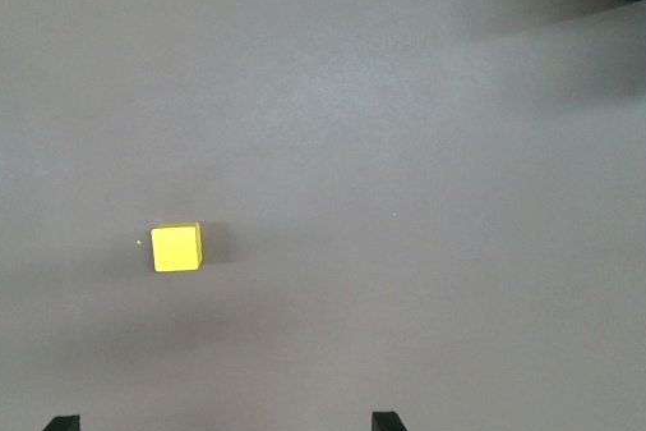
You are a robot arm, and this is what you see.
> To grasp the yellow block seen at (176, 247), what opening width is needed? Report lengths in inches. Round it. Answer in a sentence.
Measured across, the yellow block seen at (176, 247) comes to 2 inches.
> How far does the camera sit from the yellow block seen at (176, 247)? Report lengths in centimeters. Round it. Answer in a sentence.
The yellow block seen at (176, 247) lies at roughly 55 centimeters from the camera.
